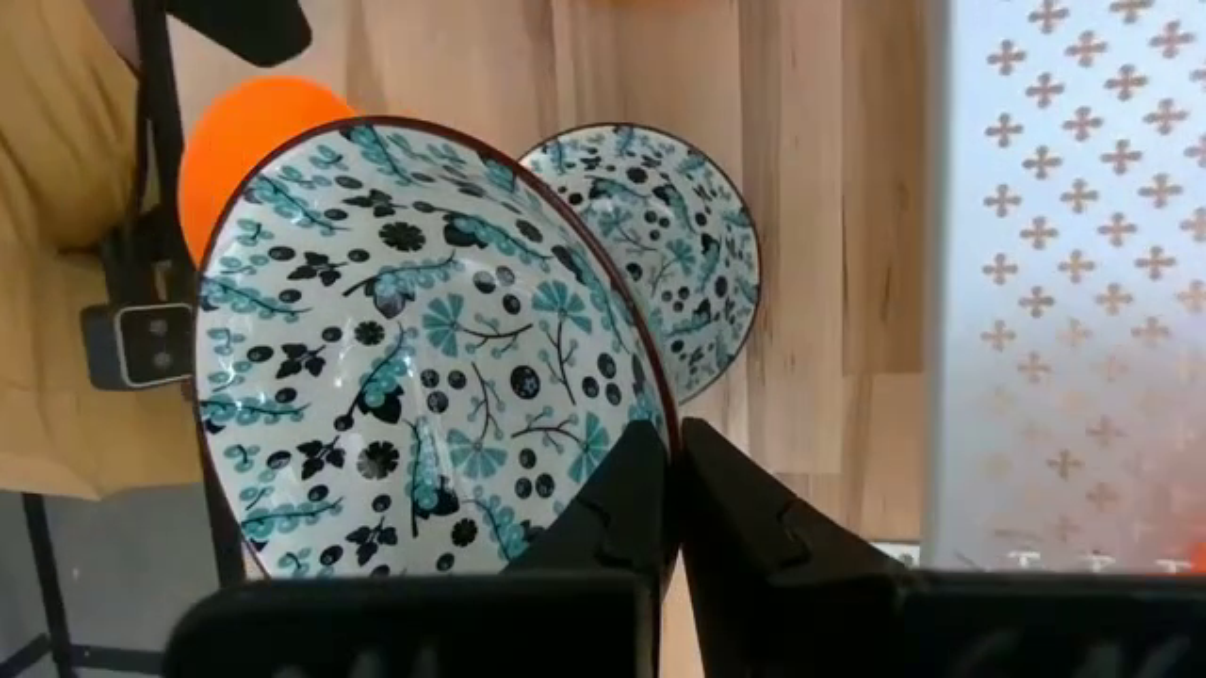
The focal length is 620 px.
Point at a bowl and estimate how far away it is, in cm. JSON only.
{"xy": [658, 245], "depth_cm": 29.2}
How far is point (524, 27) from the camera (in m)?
0.302
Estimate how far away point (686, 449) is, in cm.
9.1
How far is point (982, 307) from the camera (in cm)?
14.8
